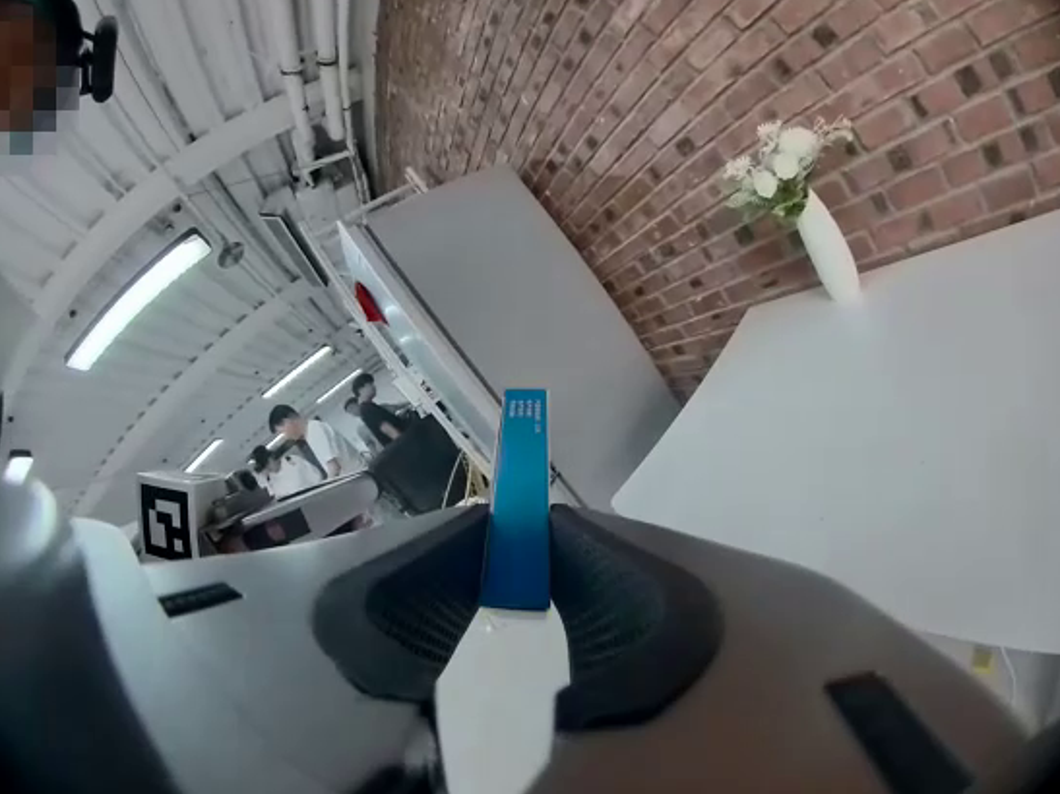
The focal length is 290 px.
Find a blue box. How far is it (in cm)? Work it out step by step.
Location: (518, 529)
Endpoints: (493, 499), (547, 499)
Apparent size = 547 - 493 = 54 px
Actual size: about 2.0 cm
Depth = focal length * actual size / apparent size = 290 * 2.0 / 54 = 10.7 cm
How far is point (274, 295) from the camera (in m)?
2.610
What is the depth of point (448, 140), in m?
1.061
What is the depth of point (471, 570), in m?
0.093
